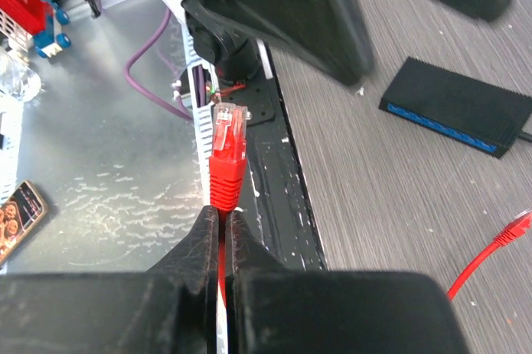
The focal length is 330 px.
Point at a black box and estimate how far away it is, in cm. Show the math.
Pixel: (476, 112)
Edges: (445, 135), (469, 78)
Apparent size = √((469 − 445)² + (135 − 78)²) = 62 px
True size ≈ 7.0 cm
Depth = focal length × true size / apparent size = 330 × 7.0 / 62 = 37.3 cm
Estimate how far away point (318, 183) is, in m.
0.408
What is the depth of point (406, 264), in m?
0.351
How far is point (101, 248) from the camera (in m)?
0.468
